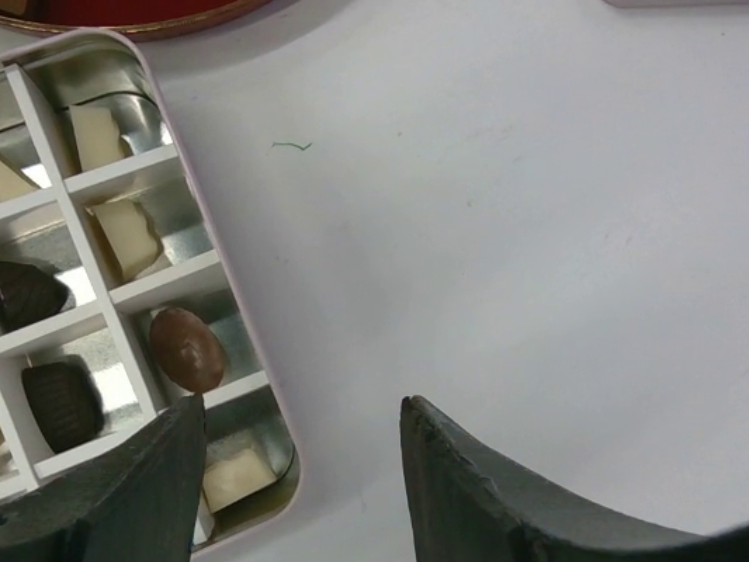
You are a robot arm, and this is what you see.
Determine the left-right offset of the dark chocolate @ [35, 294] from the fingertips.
left 10.1 cm
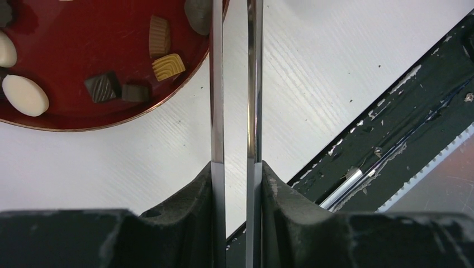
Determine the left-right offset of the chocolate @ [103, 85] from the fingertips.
left 12.5 cm
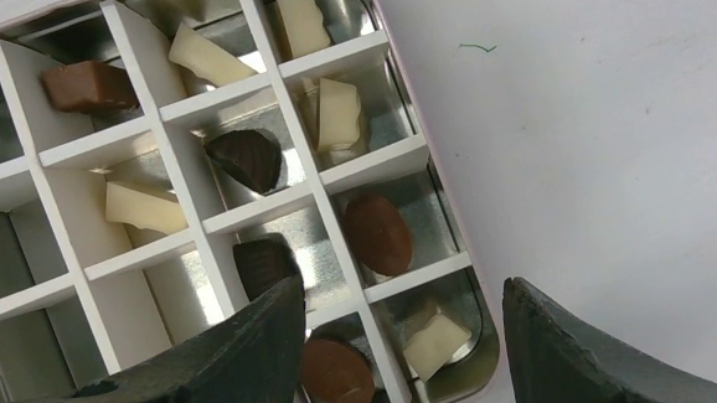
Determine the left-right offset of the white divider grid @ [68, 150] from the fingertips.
left 11.8 cm
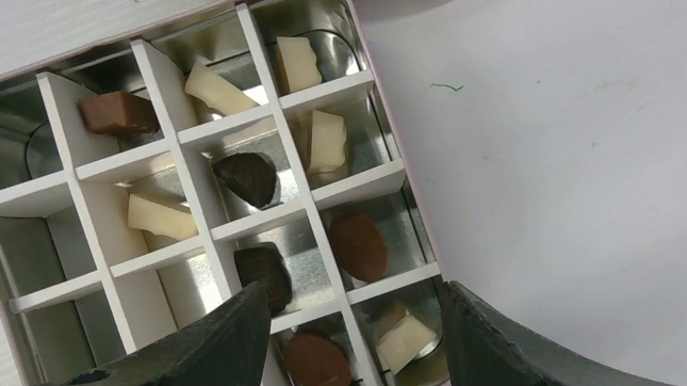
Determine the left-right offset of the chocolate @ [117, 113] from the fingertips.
left 10.5 cm
